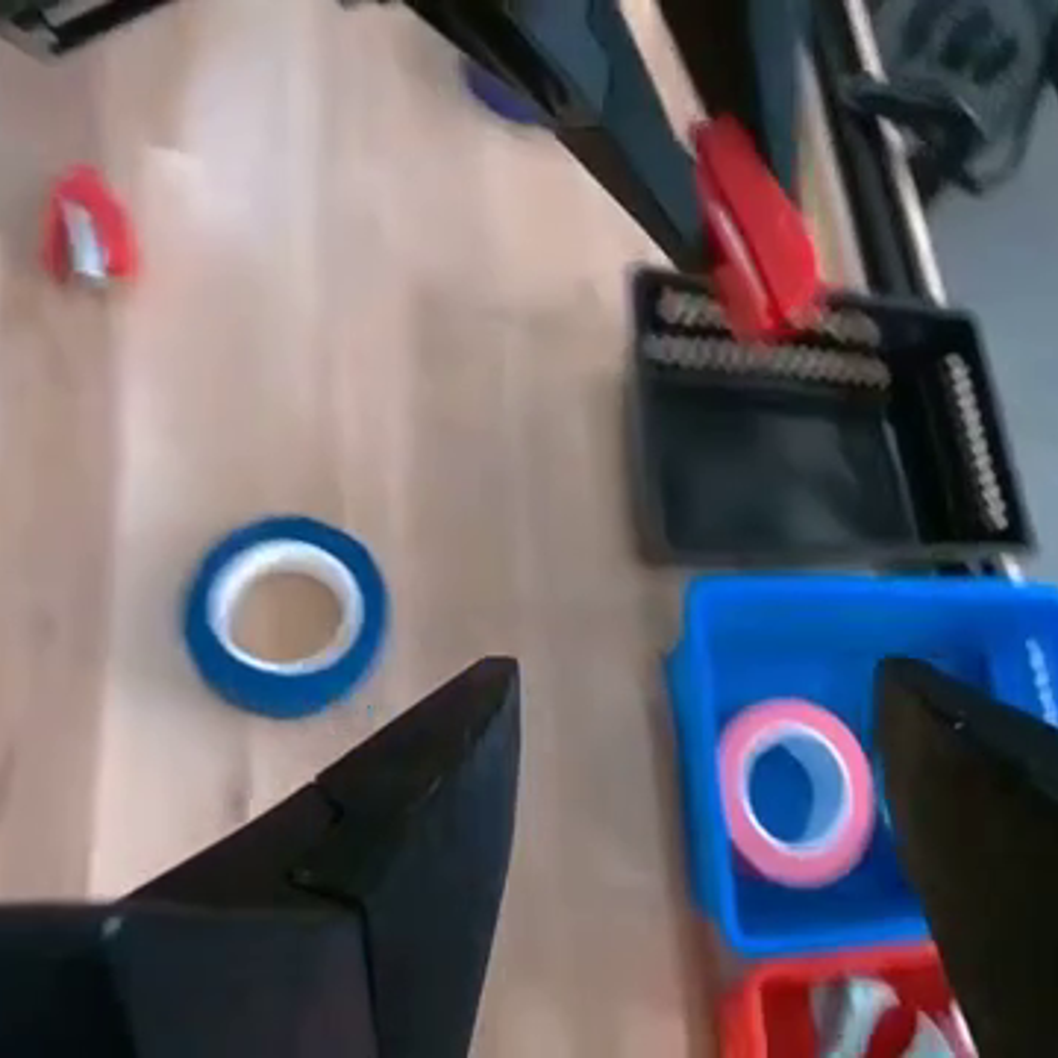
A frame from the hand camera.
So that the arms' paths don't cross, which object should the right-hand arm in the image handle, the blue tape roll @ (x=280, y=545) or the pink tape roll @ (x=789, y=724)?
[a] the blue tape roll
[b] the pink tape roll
b
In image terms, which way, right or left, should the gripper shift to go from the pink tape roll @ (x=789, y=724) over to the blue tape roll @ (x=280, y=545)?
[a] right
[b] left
b
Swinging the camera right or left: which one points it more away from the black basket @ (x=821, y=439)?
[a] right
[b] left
b
